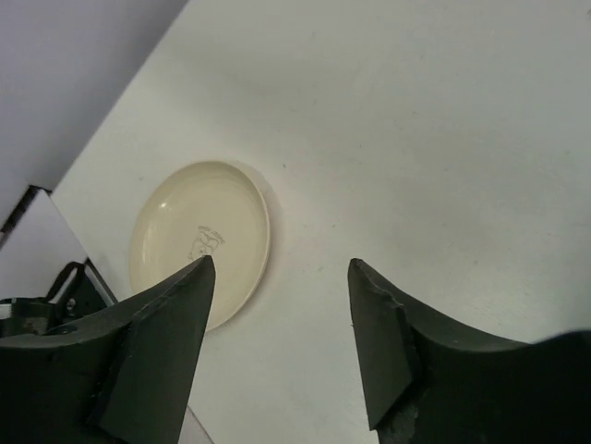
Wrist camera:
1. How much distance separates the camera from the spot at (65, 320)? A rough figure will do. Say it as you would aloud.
Forty-one centimetres
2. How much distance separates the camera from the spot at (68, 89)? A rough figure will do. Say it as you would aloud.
Fifty-six centimetres
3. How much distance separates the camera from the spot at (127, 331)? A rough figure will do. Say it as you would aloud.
Eight centimetres
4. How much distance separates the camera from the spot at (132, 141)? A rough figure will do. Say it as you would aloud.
Fifty-four centimetres
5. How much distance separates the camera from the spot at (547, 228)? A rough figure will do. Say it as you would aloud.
Twenty-eight centimetres
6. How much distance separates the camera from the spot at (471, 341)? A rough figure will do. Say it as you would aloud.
Seven centimetres
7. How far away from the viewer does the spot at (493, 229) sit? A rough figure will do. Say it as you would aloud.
Thirty centimetres
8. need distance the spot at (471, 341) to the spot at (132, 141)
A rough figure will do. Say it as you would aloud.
Fifty-six centimetres
